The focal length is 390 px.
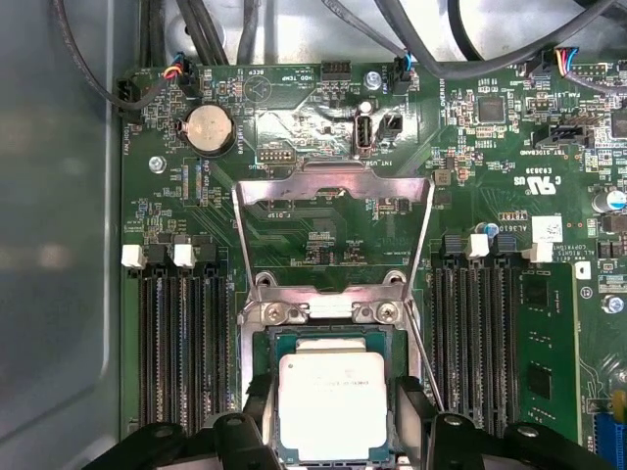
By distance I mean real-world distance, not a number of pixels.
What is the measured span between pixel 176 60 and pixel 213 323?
0.353 feet

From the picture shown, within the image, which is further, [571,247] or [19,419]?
[571,247]

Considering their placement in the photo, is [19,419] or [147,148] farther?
[147,148]

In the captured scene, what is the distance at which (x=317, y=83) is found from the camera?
0.559 feet

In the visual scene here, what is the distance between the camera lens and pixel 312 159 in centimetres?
16.9

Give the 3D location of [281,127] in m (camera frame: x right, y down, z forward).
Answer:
(-0.013, -0.049, 0.169)

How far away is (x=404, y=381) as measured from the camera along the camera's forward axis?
0.473 ft

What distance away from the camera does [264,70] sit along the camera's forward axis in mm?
171

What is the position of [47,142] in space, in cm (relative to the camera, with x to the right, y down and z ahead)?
(-8.7, -3.2, 12.7)

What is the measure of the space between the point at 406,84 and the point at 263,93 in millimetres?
61

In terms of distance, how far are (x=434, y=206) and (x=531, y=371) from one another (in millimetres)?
76

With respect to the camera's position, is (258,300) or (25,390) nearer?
(25,390)

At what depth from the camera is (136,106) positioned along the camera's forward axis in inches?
6.08

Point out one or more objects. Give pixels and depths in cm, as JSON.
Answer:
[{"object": "cpu cover", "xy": [333, 184], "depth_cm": 16.7}]

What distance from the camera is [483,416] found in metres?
0.160

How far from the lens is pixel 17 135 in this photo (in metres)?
0.113

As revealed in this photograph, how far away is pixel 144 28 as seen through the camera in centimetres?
18.4

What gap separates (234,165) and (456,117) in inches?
3.89
